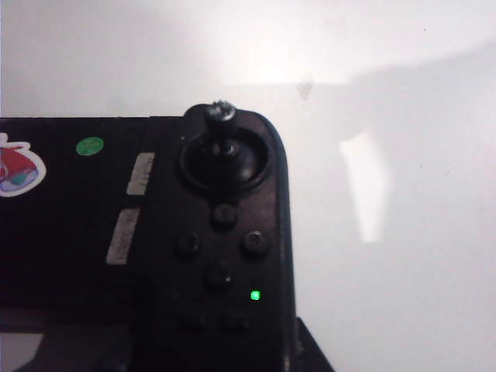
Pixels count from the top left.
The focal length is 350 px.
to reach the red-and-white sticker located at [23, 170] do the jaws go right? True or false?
False.
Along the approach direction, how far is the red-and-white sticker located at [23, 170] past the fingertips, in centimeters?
4.5 cm.
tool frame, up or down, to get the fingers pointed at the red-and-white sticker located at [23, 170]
Up.
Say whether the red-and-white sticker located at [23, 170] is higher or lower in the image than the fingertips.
Higher.
